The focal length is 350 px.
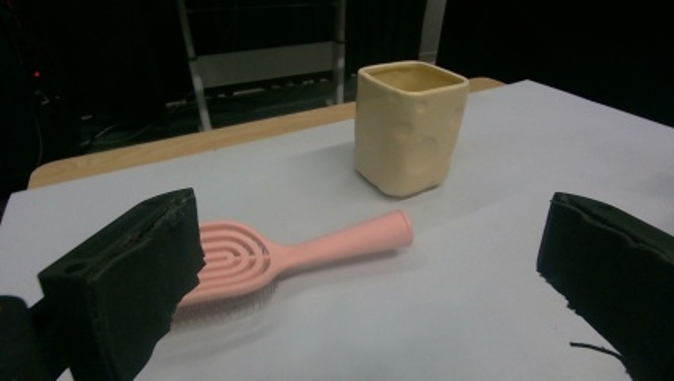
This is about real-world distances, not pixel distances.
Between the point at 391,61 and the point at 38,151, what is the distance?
2.100 m

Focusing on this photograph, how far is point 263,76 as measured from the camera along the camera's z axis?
1758 mm

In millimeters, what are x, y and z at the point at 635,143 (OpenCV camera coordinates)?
(400, -63, 460)

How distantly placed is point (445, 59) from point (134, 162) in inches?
48.01

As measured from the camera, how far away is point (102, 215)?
317 millimetres

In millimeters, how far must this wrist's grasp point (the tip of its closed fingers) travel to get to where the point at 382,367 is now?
141

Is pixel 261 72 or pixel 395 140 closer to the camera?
pixel 395 140

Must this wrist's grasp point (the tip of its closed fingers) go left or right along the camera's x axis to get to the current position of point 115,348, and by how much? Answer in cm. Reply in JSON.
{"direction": "left", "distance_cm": 4.8}

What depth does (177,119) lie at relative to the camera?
6.148ft

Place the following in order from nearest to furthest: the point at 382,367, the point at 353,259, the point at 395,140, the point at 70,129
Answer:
1. the point at 382,367
2. the point at 353,259
3. the point at 395,140
4. the point at 70,129

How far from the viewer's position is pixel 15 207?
324mm

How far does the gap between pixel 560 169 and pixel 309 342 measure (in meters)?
0.357

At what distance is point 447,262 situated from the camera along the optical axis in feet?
0.921

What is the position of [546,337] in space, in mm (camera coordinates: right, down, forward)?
(139, 98, 229)

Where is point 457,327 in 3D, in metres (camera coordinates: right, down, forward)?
(0.081, 0.093, 0.233)

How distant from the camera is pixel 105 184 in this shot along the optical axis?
35.6 centimetres

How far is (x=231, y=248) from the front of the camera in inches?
9.73

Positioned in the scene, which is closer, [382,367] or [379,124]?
[382,367]

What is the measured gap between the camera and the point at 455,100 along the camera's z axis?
302mm

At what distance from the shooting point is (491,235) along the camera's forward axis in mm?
308

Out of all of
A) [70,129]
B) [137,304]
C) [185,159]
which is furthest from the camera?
[70,129]

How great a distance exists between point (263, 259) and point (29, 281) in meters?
0.178

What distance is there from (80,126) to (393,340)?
2.054 meters

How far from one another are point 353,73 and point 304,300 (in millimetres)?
2322

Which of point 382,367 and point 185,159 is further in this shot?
point 185,159

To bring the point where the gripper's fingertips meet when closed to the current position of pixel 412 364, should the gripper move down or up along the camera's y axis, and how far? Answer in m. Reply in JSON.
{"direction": "down", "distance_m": 0.100}

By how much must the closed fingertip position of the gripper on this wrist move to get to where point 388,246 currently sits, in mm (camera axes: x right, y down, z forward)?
(30, 36, 153)
